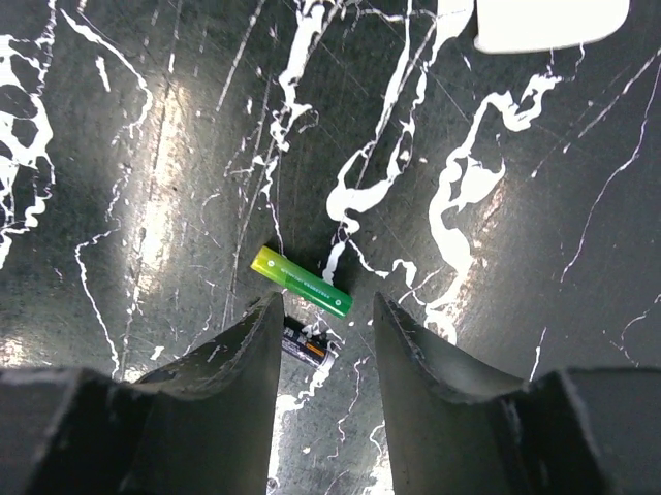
Find the distance between the green battery @ [302, 282] and the camera. In m, please. 0.159 meters
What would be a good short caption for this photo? Gripper reaching toward two batteries
am i left of the green battery @ [302, 282]
True or false? false
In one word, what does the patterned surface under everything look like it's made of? marble
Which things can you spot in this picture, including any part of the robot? green battery, black battery, white object, gripper fingers
Tell me the sideways offset of the black battery @ [307, 350] relative to the end effector. In m, please. left: 0.010 meters
